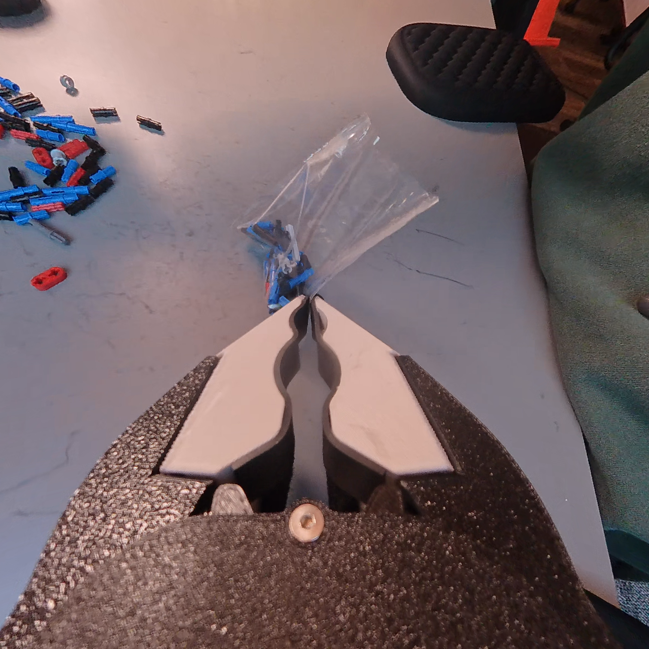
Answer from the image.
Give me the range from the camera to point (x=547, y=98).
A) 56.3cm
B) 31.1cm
B) 31.1cm
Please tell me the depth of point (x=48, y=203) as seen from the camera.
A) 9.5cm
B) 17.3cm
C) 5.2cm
B) 17.3cm
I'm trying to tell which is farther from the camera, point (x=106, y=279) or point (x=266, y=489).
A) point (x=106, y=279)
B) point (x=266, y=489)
A) point (x=106, y=279)
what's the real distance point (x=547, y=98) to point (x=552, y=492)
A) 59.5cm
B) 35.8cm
B) 35.8cm
